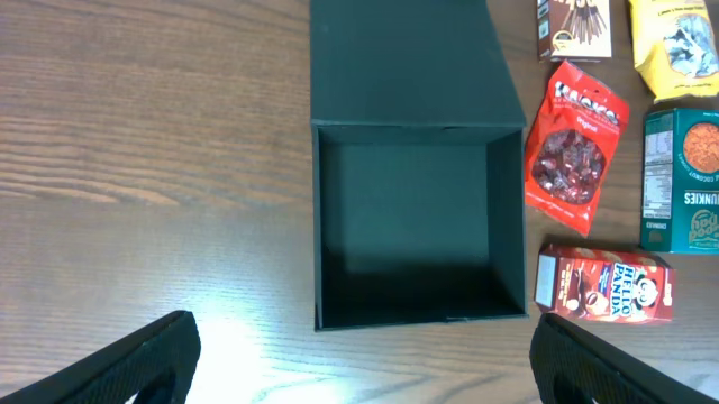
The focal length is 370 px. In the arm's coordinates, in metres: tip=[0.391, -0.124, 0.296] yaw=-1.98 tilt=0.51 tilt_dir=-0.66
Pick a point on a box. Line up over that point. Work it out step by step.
Box: pixel (418, 117)
Where the gripper would land: (321, 242)
Offset right in the picture ≈ 0.082 m
Offset up in the picture ≈ 0.120 m
Picture right, in the arm's axes = (cos(yaw), sin(yaw)) = (cos(-1.98), sin(-1.98)) = (-0.398, -0.917)
Picture up, in the arm's axes = (-sin(yaw), cos(yaw)) = (0.917, -0.398)
Move = offset right × picture right + offset up × picture up = 0.082 × (-0.398, -0.917) + 0.120 × (0.917, -0.398) = (0.077, -0.123) m
Goal = tip + move = (0.391, -0.124) + (0.077, -0.123) = (0.468, -0.247) m
Length of the move = √(0.077² + (-0.123)²) = 0.145 m
Lined up already (within 0.02 m)? 0.145 ≥ 0.02, so no
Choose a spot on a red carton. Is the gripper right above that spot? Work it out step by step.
Red carton: pixel (600, 285)
Where the gripper would land: (321, 242)
Offset right in the picture ≈ 0.295 m
Offset up in the picture ≈ -0.041 m
Picture right, in the arm's axes = (cos(yaw), sin(yaw)) = (cos(-1.98), sin(-1.98)) = (-0.398, -0.917)
Picture up, in the arm's axes = (-sin(yaw), cos(yaw)) = (0.917, -0.398)
Move = offset right × picture right + offset up × picture up = 0.295 × (-0.398, -0.917) + (-0.041) × (0.917, -0.398) = (-0.155, -0.254) m
Goal = tip + move = (0.391, -0.124) + (-0.155, -0.254) = (0.236, -0.378) m
Length of the move = √((-0.155)² + (-0.254)²) = 0.298 m
Lined up (within 0.02 m)? 0.298 ≥ 0.02, so no
